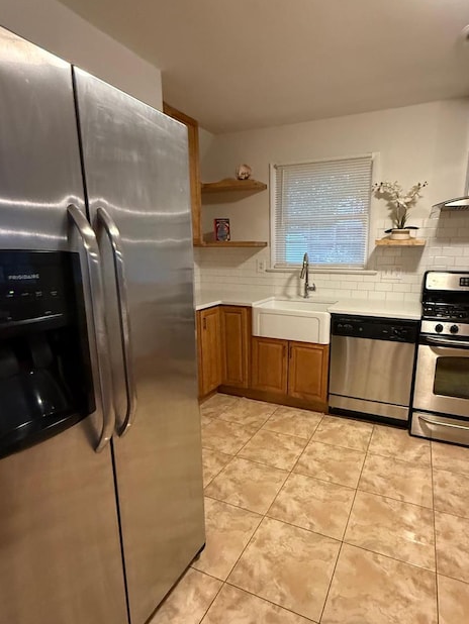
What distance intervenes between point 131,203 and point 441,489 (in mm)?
2256

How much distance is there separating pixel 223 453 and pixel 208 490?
15.2 inches

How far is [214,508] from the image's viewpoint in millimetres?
1932

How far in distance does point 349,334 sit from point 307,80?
186 cm

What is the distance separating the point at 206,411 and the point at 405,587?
6.64 feet

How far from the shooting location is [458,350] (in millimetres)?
2331

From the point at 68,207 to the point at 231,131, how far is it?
3.10 metres

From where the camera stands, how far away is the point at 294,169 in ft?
11.0

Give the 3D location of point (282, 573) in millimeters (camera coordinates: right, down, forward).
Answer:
(220, 1174, 1507)

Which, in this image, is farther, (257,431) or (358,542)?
(257,431)

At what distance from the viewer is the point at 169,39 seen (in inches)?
82.3

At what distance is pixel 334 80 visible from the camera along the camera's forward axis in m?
2.46

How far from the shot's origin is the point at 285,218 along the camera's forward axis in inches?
137

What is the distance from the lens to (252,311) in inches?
124

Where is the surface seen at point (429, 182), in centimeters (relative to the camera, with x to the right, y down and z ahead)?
(161, -106, 281)

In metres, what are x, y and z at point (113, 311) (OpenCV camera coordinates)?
(-0.34, 0.00, 1.05)

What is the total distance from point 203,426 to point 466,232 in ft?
8.70

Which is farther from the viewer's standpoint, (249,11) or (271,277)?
(271,277)

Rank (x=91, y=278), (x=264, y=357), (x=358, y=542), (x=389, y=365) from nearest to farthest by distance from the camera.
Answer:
(x=91, y=278) → (x=358, y=542) → (x=389, y=365) → (x=264, y=357)

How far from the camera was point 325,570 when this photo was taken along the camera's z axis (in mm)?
1499

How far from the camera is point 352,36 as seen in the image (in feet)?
6.48

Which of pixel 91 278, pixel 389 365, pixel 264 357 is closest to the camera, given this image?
pixel 91 278
